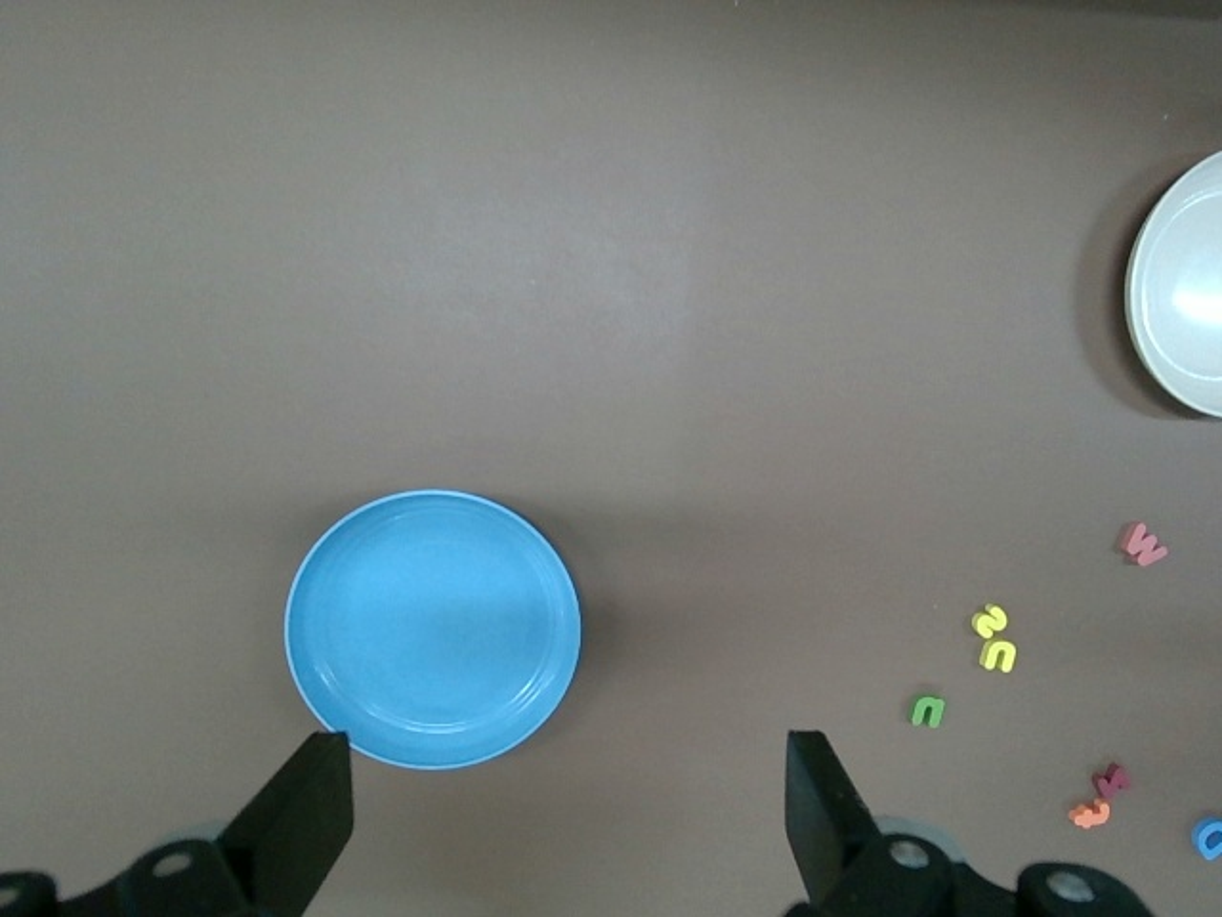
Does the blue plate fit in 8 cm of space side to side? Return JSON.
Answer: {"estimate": false}
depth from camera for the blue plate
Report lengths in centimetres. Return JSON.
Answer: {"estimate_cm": 52}
